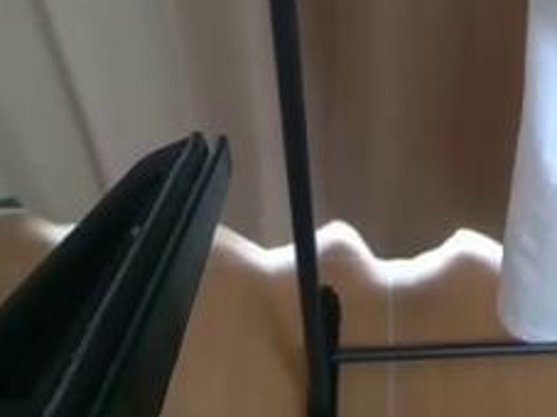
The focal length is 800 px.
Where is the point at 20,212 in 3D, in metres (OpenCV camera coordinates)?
(-0.411, 0.005, 1.441)

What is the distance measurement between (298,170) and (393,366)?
437 millimetres

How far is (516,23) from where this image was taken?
96.7 centimetres

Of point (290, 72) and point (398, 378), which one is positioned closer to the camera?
point (290, 72)

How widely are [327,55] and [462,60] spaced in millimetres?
173

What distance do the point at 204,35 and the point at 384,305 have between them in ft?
1.509

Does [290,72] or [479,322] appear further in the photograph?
[479,322]

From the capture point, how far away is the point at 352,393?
1066mm

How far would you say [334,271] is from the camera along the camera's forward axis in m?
1.244

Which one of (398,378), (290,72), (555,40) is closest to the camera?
(555,40)

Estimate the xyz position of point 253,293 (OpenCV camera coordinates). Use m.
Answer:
(-0.031, 0.126, 1.237)

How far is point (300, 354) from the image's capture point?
1.136 m

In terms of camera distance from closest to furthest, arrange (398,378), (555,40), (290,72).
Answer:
1. (555,40)
2. (290,72)
3. (398,378)

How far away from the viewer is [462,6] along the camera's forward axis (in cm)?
96.0

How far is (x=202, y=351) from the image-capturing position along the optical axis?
1.171m

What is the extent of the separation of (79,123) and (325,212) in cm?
35.7

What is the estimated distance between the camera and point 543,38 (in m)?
0.540

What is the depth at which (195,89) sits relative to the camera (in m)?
1.085

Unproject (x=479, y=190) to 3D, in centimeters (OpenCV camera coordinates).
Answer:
(29.4, -2.7, 114.4)

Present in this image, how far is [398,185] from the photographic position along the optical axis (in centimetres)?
113.4

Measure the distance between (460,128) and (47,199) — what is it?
66.6cm

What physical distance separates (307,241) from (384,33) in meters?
0.305
